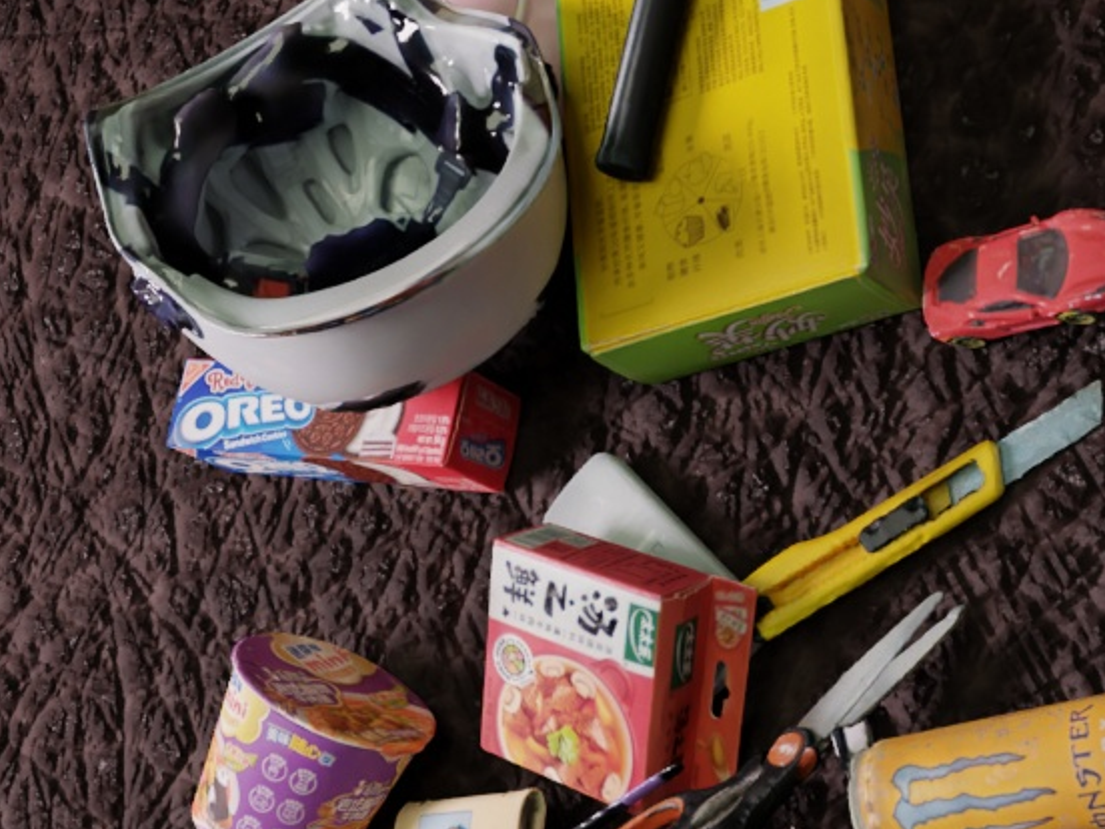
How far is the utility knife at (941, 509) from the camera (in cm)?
84.1
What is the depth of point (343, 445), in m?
0.984
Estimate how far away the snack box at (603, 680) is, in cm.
87.8
